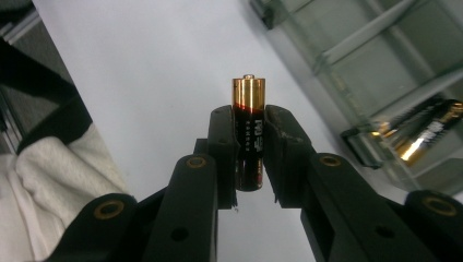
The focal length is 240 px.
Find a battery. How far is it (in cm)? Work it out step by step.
Pixel: (248, 102)
Edges: (248, 74), (248, 190)
Size in the image = 190 - 74 = 116 px
Real size ≈ 4.5 cm
Distance = focal length * real size / size in the image = 240 * 4.5 / 116 = 9.3 cm
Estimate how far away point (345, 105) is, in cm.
15.7
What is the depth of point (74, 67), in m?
0.212
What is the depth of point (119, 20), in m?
0.205
